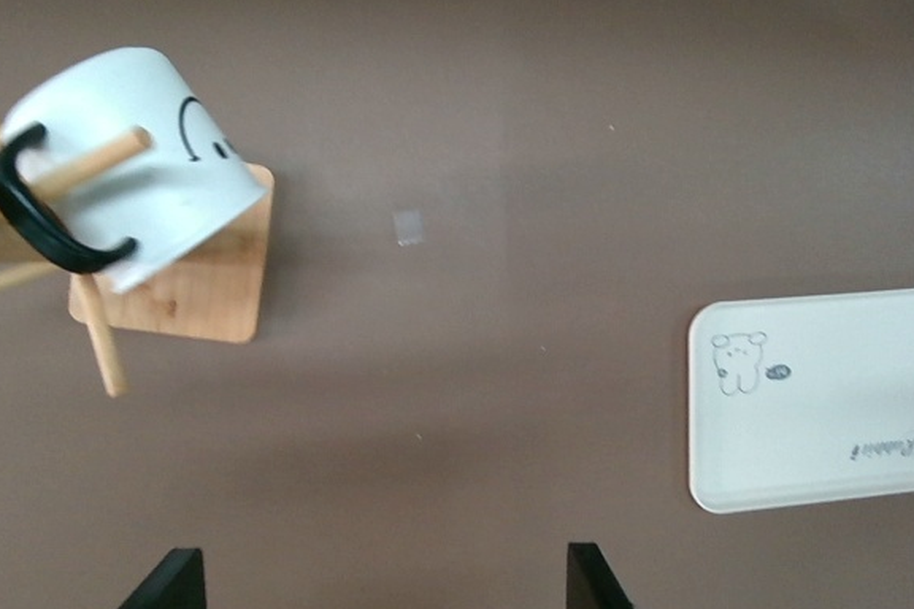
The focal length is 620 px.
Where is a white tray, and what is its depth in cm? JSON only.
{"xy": [810, 387], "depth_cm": 63.9}
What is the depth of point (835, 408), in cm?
64.5
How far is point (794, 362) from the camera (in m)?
0.633
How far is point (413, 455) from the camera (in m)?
0.597
